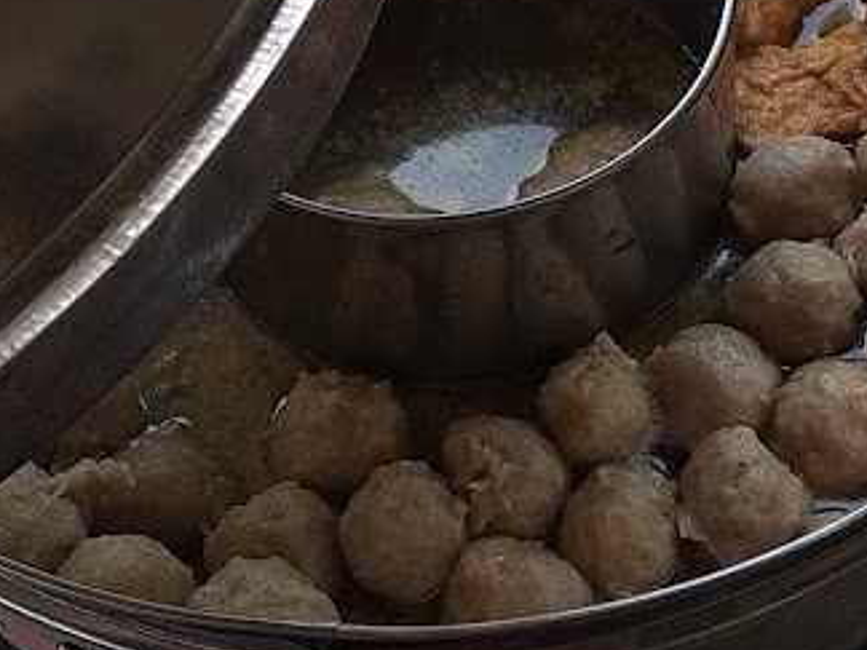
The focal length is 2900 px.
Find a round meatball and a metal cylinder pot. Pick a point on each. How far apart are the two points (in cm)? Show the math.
Round meatball: pixel (153, 488), depth ~ 61.3 cm
Metal cylinder pot: pixel (614, 215), depth ~ 62.0 cm
Difference in the image plane ~ 11.3 cm
Depth difference = 62.0 - 61.3 = 0.7 cm
Total distance = sqrt(difference in the image plane**2 + depth difference**2) = sqrt(11.3**2 + 0.7**2) = 11.3 cm
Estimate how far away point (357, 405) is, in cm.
62.1
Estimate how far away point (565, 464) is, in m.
0.620
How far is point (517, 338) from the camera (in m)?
0.646
